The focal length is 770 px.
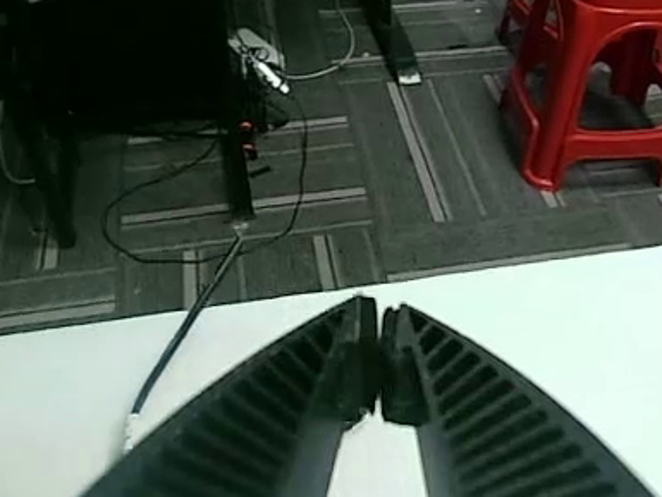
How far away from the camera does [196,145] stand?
173.9 centimetres

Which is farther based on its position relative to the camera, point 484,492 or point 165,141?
point 165,141

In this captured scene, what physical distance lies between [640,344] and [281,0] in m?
1.868

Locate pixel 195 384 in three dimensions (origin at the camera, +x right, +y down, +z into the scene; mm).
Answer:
(-74, 74, 445)

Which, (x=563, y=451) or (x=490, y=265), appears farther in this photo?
(x=490, y=265)

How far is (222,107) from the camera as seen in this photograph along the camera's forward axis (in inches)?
59.91

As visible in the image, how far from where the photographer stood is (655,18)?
135.5 cm

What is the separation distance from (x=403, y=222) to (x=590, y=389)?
1.131m

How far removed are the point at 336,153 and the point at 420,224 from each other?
281mm

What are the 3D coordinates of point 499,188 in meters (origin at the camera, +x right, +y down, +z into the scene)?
(0.354, -0.126, 1.602)

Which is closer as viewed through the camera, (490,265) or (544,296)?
(544,296)

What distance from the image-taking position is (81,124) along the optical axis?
5.601 feet

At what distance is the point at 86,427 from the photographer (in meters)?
0.431

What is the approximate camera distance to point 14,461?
42.0 centimetres

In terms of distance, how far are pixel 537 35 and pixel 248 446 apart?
1703mm

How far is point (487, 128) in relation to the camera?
1.739m

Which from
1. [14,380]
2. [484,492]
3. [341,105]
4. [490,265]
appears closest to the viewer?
[484,492]

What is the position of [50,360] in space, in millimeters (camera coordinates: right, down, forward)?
(-155, 62, 462)

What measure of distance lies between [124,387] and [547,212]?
48.90 inches

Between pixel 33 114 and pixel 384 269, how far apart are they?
27.81 inches

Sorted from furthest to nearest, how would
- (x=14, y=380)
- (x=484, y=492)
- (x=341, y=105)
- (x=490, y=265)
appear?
(x=341, y=105), (x=490, y=265), (x=14, y=380), (x=484, y=492)

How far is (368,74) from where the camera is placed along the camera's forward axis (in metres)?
1.889

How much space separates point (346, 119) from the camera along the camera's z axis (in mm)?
1778
